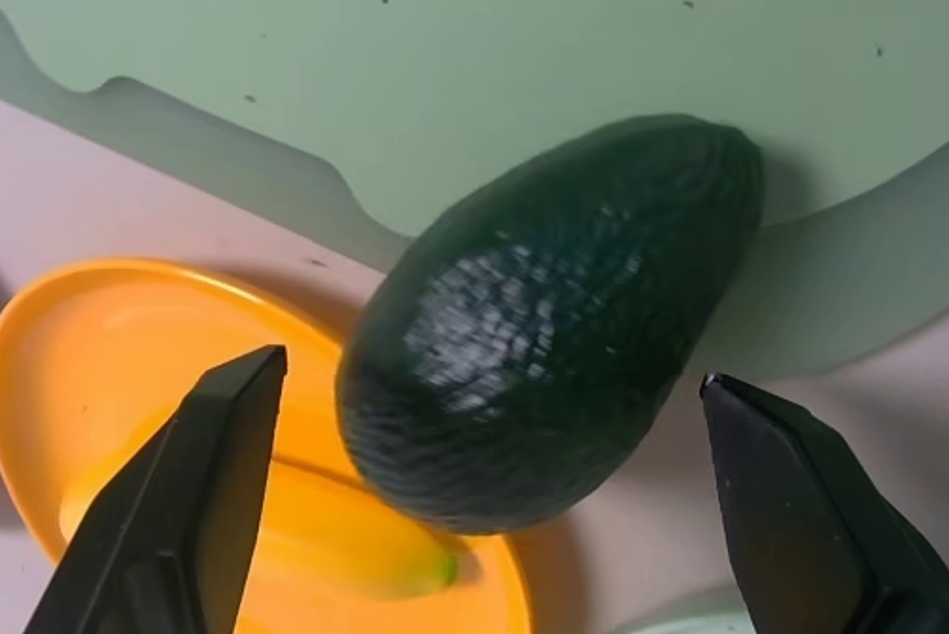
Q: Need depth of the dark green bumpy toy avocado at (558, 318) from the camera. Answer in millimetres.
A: Approximately 120mm.
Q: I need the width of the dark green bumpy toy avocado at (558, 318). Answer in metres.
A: Around 0.052m across.
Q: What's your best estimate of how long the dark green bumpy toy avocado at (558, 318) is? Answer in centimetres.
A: It's 8.7cm long.
